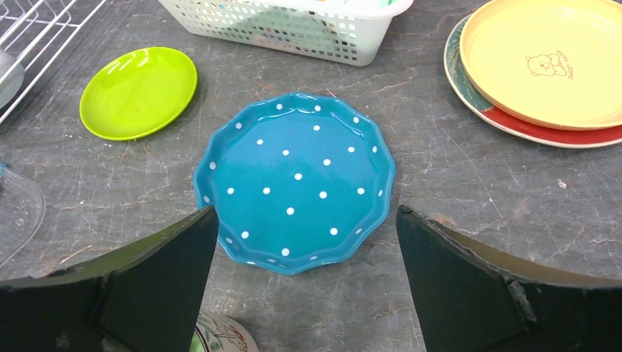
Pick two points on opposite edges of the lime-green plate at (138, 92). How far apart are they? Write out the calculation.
Physical span ≈ 15.0 cm
Edges: (84, 124), (192, 62)
Apparent span = √((192 − 84)² + (124 − 62)²) = 125 px
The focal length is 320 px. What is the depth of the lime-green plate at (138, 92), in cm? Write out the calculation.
Depth = focal length × physical span ÷ apparent span = 320 × 15.0 ÷ 125 = 38.4 cm
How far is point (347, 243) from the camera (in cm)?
28.2
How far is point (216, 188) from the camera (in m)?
0.325
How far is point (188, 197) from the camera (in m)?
0.336
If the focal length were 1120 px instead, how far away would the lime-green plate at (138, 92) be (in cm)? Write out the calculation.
Depth = focal length × physical span ÷ apparent span = 1120 × 15.0 ÷ 125 = 134.4 cm
